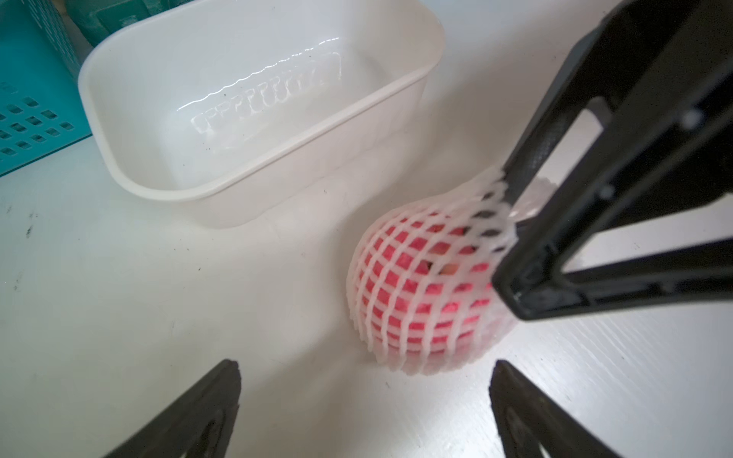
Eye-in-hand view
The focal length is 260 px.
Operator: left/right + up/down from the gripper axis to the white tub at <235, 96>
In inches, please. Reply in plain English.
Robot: The in-plane displacement from the gripper axis to the white tub at <235, 96> amounts to 4.9 inches left and 3.2 inches up.
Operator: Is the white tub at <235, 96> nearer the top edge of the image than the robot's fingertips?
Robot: Yes.
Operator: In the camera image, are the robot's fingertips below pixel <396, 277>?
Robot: Yes.
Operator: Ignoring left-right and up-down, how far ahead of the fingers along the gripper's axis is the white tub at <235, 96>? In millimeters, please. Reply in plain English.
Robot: Measured along the approach axis, the fingertips are short of the white tub at <235, 96> by 211 millimeters.
